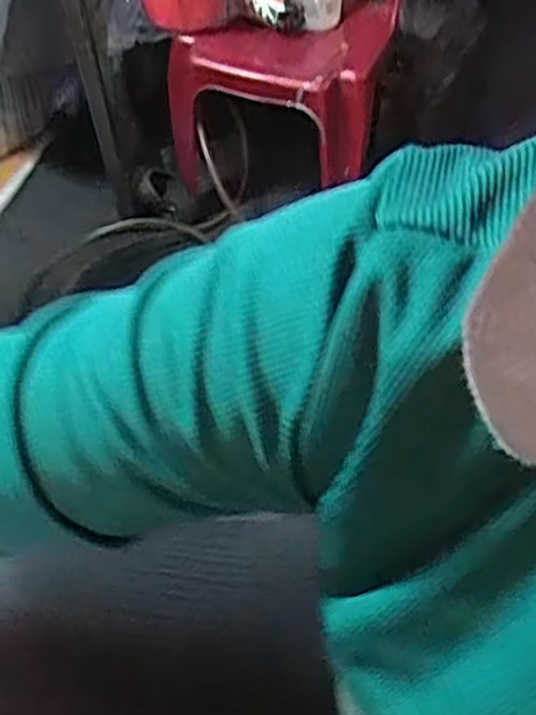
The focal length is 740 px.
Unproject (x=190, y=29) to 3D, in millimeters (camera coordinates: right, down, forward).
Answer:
(-123, -530, 1313)

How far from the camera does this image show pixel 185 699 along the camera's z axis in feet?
1.559

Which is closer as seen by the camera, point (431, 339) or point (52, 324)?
point (431, 339)

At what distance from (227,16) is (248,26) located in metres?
0.055

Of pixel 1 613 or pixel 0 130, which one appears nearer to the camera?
pixel 1 613

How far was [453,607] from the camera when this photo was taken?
8.68 inches

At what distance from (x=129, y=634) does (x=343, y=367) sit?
1.066ft

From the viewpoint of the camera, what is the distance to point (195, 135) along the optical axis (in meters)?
1.361

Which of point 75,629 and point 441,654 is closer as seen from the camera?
point 441,654

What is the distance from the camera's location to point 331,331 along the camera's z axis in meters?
0.207

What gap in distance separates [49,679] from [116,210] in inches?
49.26

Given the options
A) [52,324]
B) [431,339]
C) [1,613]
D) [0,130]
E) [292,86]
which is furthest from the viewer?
[0,130]

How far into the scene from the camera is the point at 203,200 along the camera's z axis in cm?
147.6

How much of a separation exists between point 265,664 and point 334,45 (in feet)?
3.640

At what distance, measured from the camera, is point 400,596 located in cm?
23.1

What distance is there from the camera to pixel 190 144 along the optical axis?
1.384 m

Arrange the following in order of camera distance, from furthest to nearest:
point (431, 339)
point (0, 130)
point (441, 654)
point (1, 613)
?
point (0, 130)
point (1, 613)
point (441, 654)
point (431, 339)

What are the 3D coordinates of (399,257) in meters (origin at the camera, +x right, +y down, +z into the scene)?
(0.035, -0.026, 0.201)

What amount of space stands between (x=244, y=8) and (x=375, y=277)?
1313mm

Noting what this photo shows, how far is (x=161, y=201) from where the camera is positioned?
141.4 cm

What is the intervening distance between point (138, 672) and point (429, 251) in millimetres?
376

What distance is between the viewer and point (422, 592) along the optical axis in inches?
8.80

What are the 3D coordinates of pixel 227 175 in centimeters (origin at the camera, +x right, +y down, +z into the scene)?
(-7.3, -33.5, 146.7)
